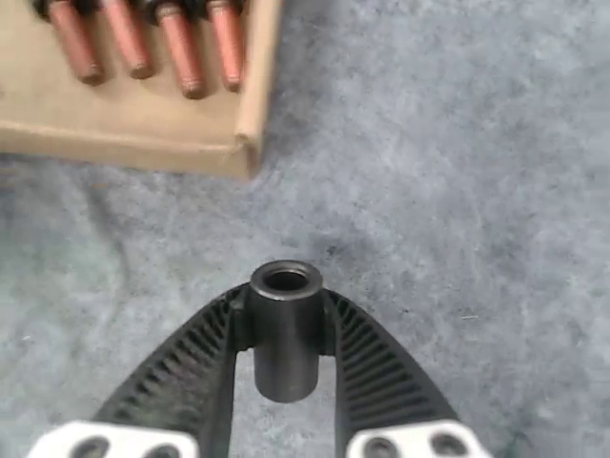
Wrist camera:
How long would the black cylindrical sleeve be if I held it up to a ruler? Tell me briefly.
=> Physically, the black cylindrical sleeve is about 1.6 inches in length.
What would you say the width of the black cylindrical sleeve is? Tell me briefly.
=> In reality, the black cylindrical sleeve is 0.9 inches wide.
